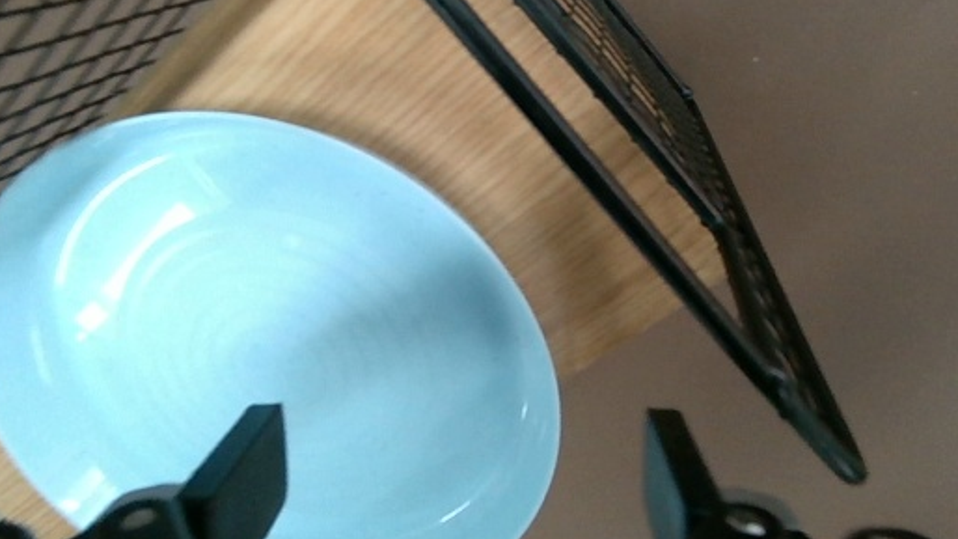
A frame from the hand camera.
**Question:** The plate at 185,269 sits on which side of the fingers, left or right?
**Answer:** left

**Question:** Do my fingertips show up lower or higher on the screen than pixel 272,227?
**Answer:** lower

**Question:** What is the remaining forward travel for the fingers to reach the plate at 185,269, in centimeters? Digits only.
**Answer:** 6

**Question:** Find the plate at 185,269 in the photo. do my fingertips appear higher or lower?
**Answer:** lower

